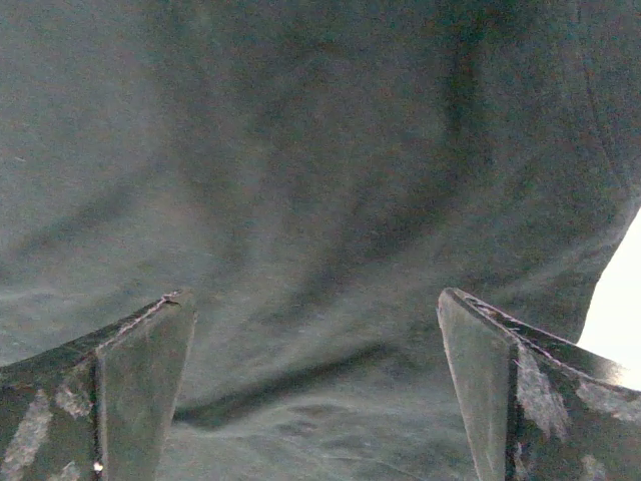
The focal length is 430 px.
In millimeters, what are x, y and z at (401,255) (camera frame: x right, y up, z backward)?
(30, -6, -164)

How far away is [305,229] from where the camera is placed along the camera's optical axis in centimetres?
17.0

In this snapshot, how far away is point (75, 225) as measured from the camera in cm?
20.1

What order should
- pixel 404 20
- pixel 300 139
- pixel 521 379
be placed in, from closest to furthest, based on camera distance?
pixel 521 379 < pixel 404 20 < pixel 300 139

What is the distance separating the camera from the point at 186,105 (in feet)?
0.522

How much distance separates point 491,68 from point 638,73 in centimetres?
3.9

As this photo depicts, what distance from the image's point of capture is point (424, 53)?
0.126 metres

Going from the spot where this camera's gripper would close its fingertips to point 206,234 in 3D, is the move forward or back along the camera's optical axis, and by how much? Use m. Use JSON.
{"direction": "forward", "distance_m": 0.038}

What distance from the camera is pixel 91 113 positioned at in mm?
169

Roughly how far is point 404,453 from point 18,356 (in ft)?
0.801

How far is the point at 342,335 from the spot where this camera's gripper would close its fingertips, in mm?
51

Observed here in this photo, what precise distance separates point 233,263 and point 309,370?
66 mm

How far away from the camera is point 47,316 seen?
24.3 centimetres

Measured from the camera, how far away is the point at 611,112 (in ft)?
0.414

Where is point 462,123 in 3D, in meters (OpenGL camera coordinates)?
(0.044, 0.036, -0.135)

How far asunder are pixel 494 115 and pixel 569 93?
0.83 inches

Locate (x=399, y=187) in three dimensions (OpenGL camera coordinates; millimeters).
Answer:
(27, 18, -150)

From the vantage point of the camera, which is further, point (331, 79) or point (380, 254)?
point (380, 254)

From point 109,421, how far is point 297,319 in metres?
0.112

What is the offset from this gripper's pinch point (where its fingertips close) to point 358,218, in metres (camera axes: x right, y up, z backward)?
(0.015, 0.028, -0.012)

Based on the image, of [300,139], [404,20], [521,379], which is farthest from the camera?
[300,139]

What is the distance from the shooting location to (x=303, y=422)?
0.234 m

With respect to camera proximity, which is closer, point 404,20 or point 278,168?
point 404,20

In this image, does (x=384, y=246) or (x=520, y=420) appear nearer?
(x=520, y=420)

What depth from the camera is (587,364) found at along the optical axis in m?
0.080

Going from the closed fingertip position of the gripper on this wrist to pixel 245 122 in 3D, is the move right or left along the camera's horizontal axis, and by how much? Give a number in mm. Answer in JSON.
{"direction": "left", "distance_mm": 25}
